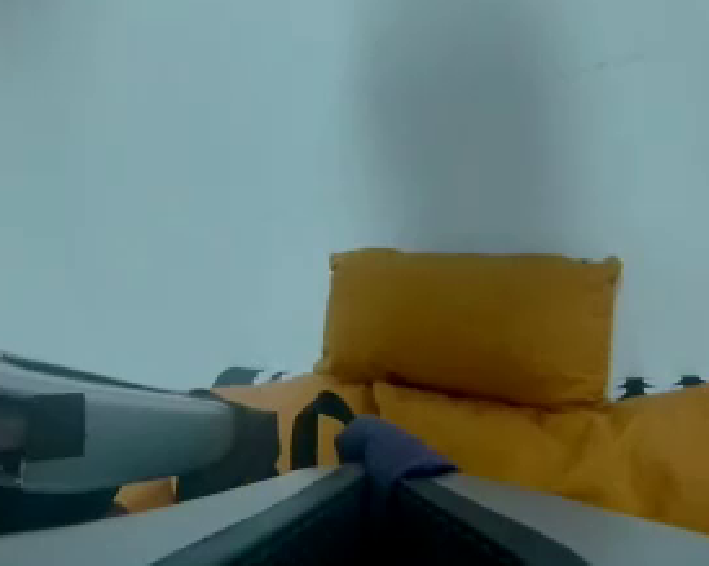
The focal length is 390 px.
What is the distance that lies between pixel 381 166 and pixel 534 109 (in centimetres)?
21.4

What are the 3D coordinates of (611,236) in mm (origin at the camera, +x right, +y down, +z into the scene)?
(288, -51, 382)

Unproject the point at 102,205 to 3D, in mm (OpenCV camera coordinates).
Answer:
(-745, -221, 1050)

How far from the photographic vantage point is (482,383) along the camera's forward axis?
0.384 metres

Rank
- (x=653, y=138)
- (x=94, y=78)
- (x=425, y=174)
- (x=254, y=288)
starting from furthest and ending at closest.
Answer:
(x=94, y=78), (x=254, y=288), (x=425, y=174), (x=653, y=138)

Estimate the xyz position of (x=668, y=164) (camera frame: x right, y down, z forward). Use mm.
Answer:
(330, -125, 326)

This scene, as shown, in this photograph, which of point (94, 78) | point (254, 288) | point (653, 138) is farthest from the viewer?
point (94, 78)

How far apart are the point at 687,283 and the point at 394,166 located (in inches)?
15.31

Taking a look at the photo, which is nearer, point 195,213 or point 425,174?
point 425,174

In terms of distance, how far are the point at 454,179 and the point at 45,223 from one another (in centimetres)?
149.3

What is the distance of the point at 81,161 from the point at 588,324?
1375 millimetres

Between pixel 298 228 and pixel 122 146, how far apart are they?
62.5 cm

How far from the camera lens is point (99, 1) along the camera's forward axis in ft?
2.762

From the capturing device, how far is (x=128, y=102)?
84.6 centimetres

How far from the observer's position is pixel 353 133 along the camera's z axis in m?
0.533

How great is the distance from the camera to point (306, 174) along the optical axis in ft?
1.965

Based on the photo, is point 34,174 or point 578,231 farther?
point 34,174

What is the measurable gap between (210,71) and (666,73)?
716 millimetres

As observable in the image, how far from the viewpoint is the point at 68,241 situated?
4.295 feet

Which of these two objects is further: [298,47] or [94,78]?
[94,78]

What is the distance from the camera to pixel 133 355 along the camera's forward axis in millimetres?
1194

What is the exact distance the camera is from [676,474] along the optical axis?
23.9 cm

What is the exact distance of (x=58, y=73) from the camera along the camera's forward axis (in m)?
1.080
